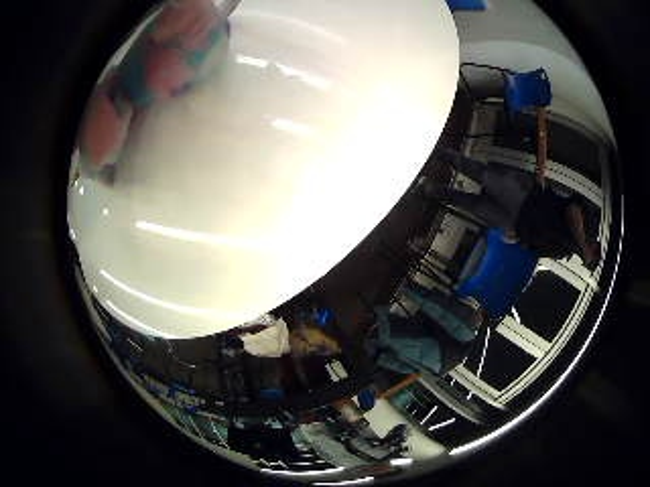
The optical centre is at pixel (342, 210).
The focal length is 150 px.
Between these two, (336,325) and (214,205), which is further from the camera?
(336,325)

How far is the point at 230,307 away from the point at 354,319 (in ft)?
6.915

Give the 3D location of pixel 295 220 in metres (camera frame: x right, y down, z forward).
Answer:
(-0.035, 0.011, 0.109)

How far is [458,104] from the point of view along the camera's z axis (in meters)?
1.401

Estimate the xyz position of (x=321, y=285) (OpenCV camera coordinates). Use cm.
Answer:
(-17.8, 66.7, 117.3)

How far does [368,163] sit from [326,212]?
5.5 centimetres

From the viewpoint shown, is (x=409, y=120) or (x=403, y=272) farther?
(x=403, y=272)

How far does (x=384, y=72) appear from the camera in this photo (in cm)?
10.3

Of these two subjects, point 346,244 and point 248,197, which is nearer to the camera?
point 248,197

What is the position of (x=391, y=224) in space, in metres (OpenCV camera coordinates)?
(0.443, 0.170, 1.356)

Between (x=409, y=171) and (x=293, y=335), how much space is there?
999mm

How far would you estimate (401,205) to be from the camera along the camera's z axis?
135.1 cm

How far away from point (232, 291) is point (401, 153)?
7.86 inches

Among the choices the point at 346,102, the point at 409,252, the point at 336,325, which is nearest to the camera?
the point at 346,102

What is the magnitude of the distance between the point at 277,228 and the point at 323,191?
0.044 meters

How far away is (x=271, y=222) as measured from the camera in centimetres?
10.0

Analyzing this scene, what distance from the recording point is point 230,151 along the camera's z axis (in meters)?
0.074

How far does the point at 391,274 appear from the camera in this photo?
1.667 meters

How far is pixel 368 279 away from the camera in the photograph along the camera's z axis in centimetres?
147.1

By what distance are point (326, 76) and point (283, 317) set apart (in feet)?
3.854

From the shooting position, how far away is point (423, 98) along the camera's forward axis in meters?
0.132

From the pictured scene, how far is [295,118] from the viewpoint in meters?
0.088

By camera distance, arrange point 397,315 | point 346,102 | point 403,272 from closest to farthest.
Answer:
point 346,102 < point 397,315 < point 403,272
